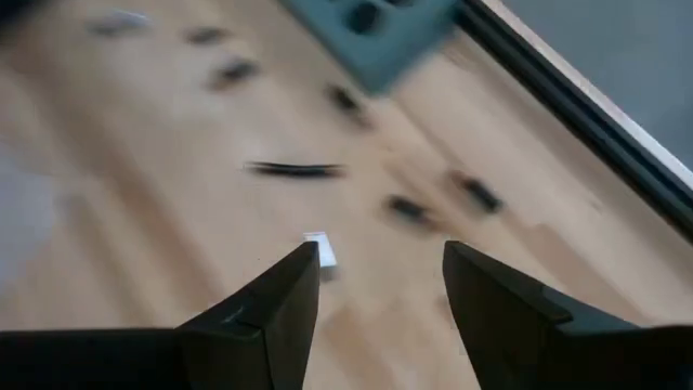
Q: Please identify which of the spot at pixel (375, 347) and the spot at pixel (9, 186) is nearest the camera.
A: the spot at pixel (375, 347)
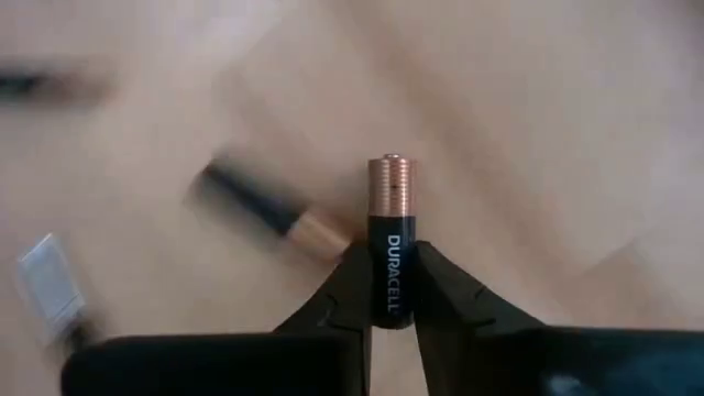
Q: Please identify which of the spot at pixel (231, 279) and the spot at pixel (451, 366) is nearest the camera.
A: the spot at pixel (451, 366)
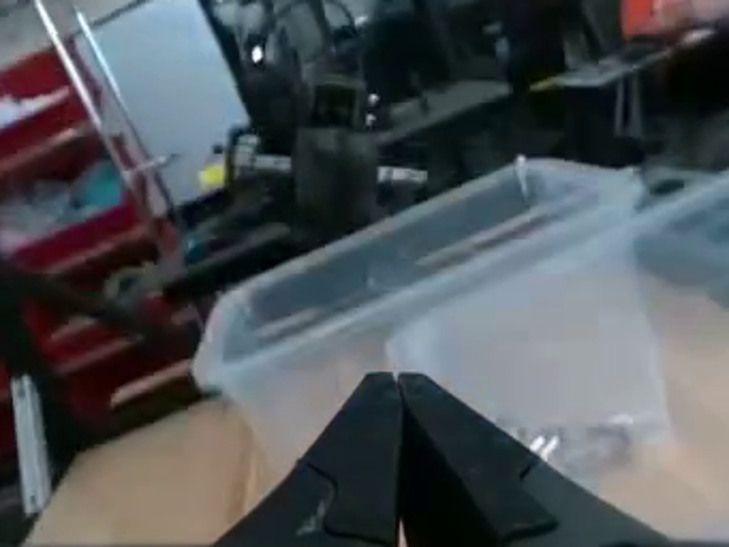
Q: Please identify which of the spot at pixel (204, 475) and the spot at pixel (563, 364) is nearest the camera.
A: the spot at pixel (563, 364)
